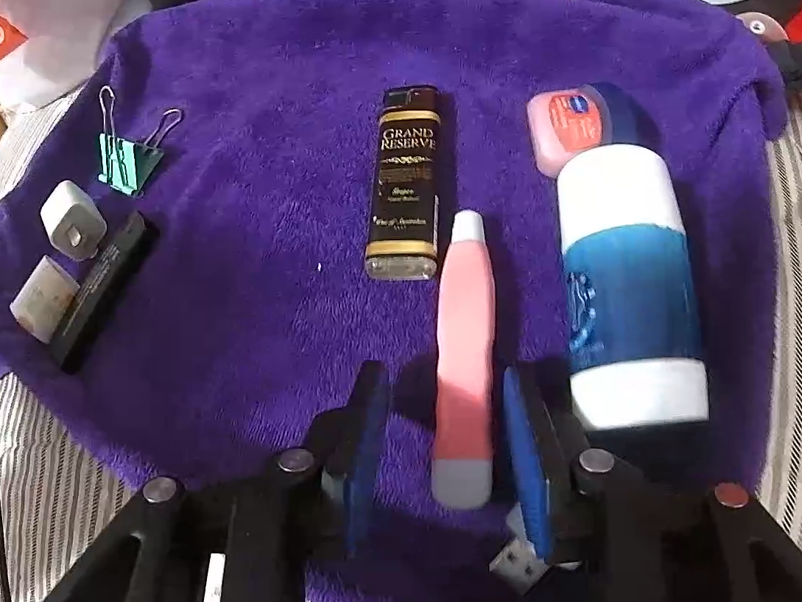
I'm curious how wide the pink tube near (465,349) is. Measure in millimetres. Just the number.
16
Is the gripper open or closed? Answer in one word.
Open
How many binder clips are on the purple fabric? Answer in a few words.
One binder clip
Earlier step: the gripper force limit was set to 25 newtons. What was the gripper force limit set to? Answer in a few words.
25 newtons
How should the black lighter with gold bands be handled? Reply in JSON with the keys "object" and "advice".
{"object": "black lighter with gold bands", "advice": "Grip it gently around the middle of its body, avoid pressing the top, and keep it away from heat."}
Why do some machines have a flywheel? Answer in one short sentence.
A flywheel stores rotational energy to keep the machine's speed steady.
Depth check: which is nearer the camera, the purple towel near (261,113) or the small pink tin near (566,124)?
small pink tin
